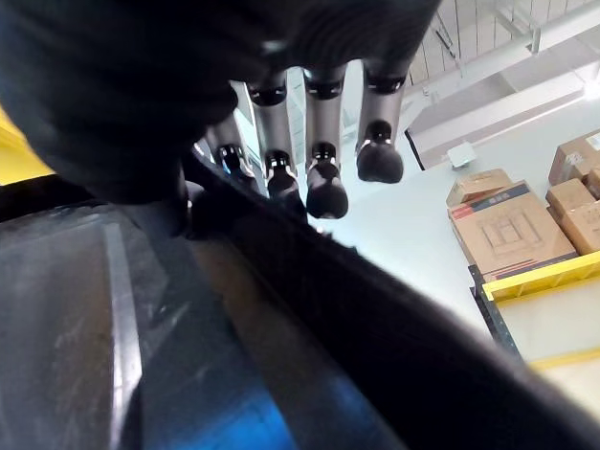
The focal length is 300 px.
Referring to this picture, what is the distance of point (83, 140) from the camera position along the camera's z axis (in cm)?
5.9

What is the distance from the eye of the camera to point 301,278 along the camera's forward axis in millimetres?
98

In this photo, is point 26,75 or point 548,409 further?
point 548,409

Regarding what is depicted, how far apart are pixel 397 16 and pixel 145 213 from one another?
84 mm

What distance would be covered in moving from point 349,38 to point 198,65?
43 millimetres

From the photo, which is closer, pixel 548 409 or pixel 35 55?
pixel 35 55

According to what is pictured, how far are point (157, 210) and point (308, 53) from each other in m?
0.059

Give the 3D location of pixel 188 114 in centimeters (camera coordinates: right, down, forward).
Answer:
(-2.3, -2.2, 6.2)

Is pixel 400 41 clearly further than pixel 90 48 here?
Yes

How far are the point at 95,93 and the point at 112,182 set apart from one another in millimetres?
24

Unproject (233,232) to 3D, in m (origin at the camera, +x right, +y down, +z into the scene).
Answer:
(-0.026, 0.003, 0.115)

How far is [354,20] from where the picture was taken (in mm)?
78

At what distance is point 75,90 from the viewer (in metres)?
0.051

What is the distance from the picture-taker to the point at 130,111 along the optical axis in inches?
2.23

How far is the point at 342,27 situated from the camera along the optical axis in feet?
0.253

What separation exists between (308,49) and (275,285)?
0.234ft

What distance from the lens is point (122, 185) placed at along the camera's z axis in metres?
0.071

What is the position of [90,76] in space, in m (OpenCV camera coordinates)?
(-0.034, -0.024, 0.049)

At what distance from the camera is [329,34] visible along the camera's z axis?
77 millimetres

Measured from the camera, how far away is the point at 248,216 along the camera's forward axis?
0.345ft
